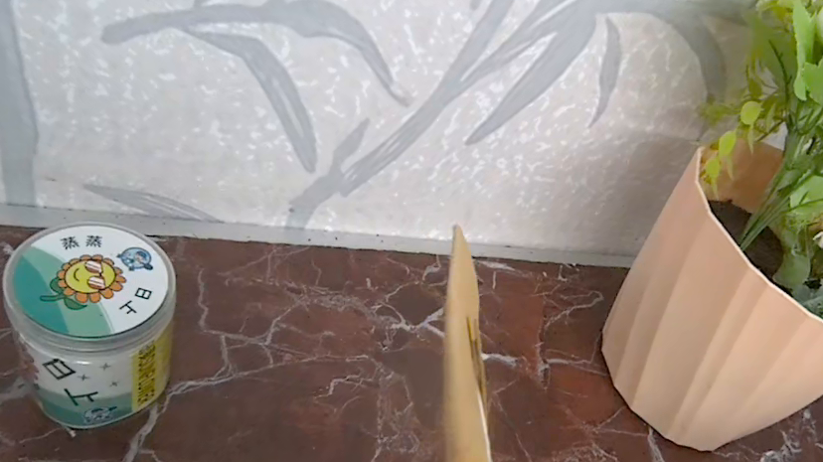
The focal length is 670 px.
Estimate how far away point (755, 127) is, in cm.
50.8
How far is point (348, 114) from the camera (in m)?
0.532
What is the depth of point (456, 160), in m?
0.596
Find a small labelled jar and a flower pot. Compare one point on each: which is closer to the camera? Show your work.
Small labelled jar: at (89, 287), depth ≈ 36.7 cm
Flower pot: at (720, 358), depth ≈ 49.1 cm
Depths: 36.7 < 49.1
Answer: small labelled jar
